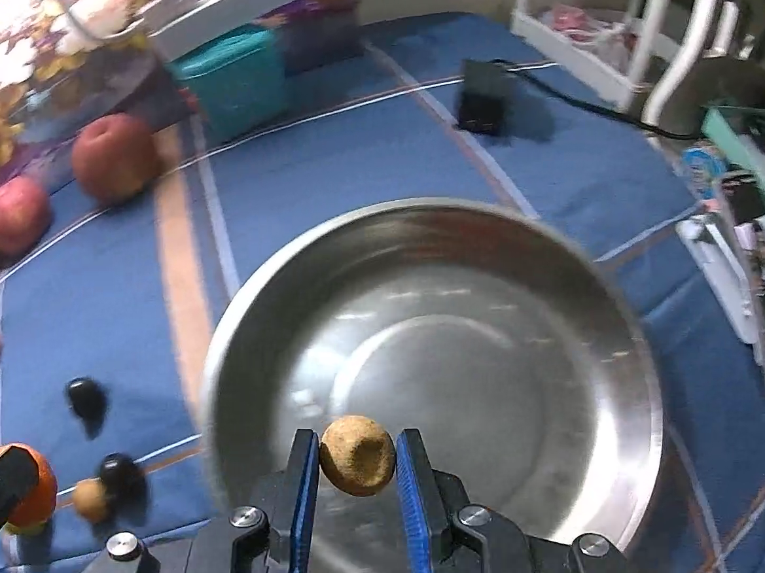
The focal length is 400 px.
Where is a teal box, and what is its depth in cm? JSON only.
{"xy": [236, 76], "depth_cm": 25.5}
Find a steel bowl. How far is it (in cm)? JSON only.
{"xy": [465, 324], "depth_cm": 22.2}
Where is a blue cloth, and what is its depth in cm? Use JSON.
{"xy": [120, 297], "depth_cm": 25.1}
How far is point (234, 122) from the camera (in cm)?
29.3
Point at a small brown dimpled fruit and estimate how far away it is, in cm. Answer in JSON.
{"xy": [356, 451], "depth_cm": 11.6}
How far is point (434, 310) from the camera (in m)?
0.227
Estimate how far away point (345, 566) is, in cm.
17.5
